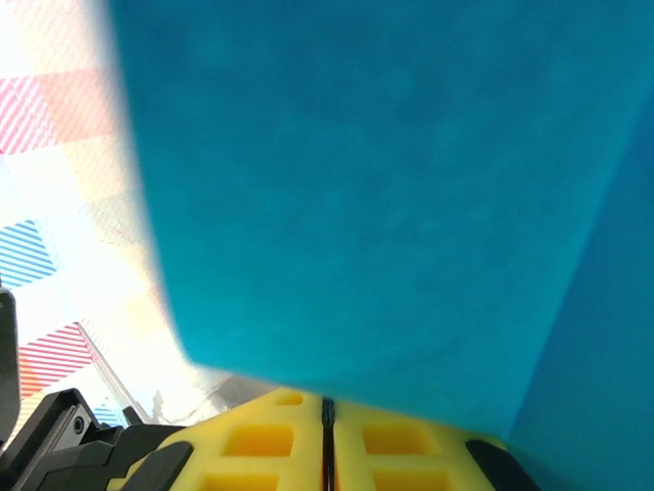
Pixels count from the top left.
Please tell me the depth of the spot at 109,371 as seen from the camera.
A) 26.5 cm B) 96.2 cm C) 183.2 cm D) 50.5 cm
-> D)
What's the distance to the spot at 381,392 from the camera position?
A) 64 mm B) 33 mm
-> A)
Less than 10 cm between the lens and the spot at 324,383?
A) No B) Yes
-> B)
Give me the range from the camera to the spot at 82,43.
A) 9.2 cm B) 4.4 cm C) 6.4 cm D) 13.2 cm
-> D)
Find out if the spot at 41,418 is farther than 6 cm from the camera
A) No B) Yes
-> B)
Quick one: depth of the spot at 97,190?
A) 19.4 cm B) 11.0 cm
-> A)
